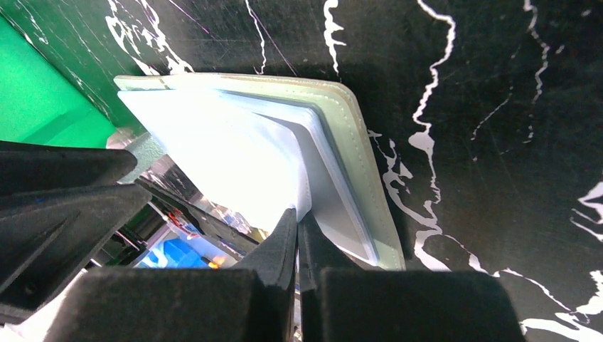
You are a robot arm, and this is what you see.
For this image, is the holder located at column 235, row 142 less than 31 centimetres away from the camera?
yes
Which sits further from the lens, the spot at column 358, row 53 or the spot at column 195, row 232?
the spot at column 195, row 232
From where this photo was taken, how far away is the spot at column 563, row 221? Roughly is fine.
8 centimetres
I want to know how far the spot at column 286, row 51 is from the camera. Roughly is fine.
9 centimetres
